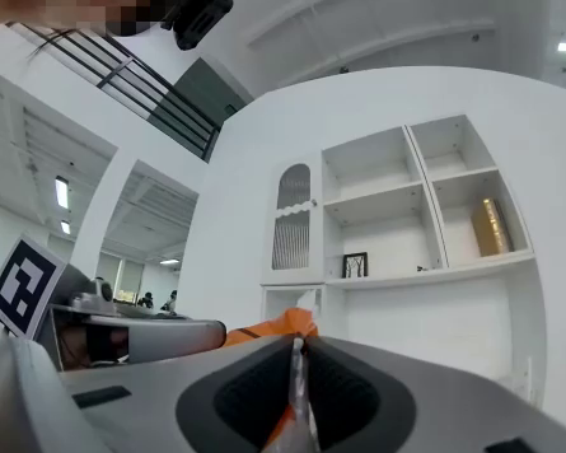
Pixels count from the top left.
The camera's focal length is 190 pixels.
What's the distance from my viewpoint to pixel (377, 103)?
111.5 centimeters
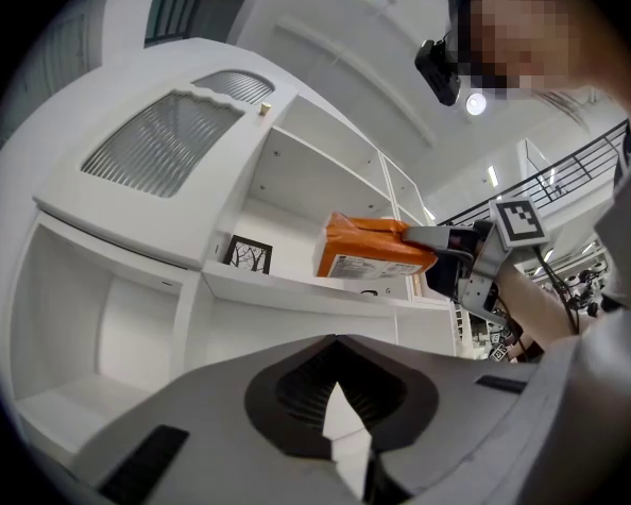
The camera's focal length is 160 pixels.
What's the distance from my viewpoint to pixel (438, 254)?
19.2 centimeters
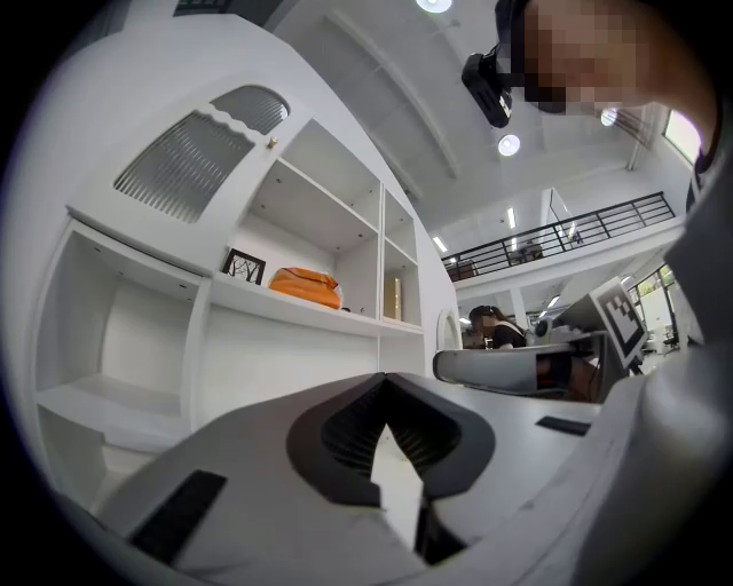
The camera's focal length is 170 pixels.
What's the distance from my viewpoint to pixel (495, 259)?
371.0 centimeters
